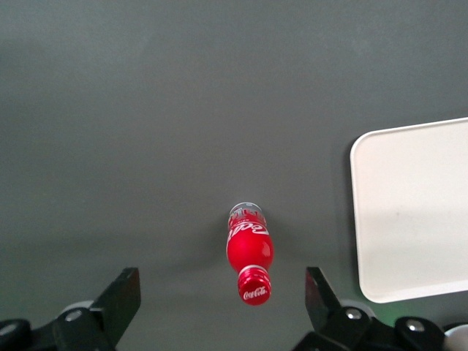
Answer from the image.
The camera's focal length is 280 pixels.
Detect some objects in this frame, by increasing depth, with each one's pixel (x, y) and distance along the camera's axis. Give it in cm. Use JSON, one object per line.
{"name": "red Coca-Cola bottle", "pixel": [249, 245], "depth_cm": 26.8}
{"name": "white plastic tray", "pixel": [410, 183], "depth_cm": 40.8}

